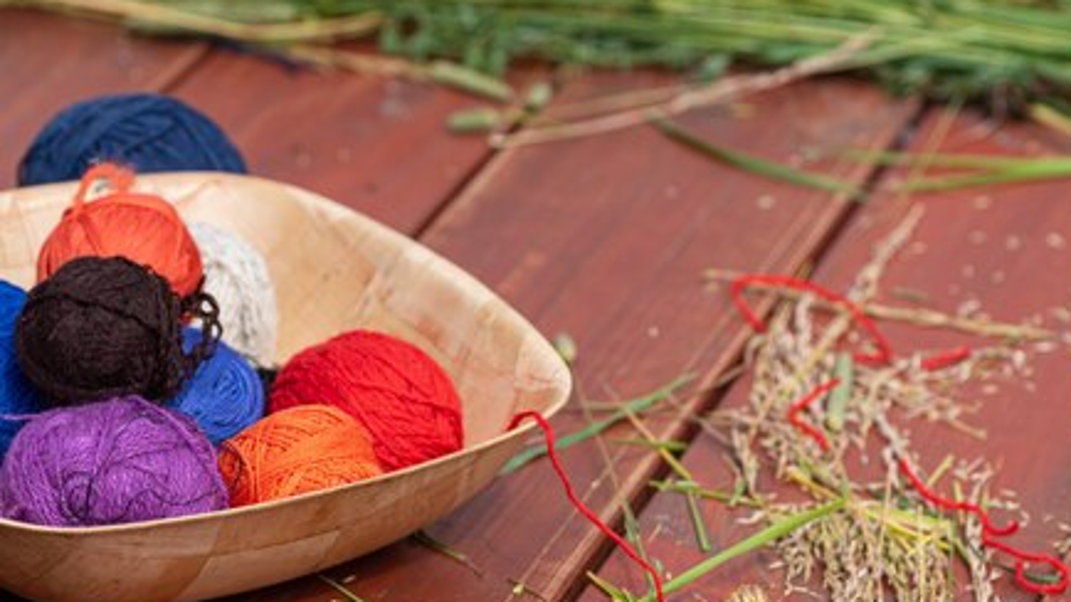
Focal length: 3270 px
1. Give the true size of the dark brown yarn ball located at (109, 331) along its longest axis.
69 mm
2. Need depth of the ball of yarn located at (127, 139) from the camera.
1274 mm
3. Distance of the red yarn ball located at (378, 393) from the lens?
1168 mm
